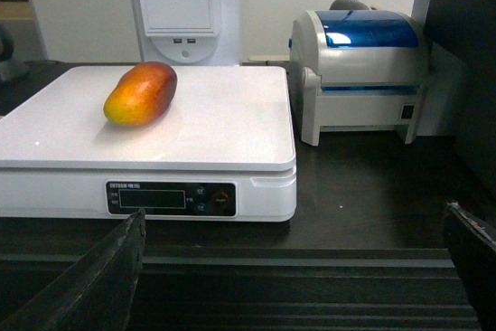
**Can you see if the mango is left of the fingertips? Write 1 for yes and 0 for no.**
1

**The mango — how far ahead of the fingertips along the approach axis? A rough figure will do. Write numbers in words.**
Two hundred eighty-nine millimetres.

